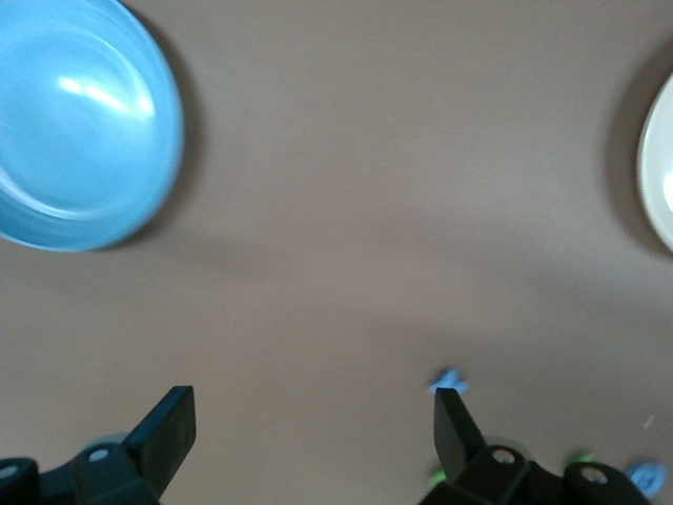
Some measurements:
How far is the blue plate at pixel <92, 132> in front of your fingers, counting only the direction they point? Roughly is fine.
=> Approximately 16 cm
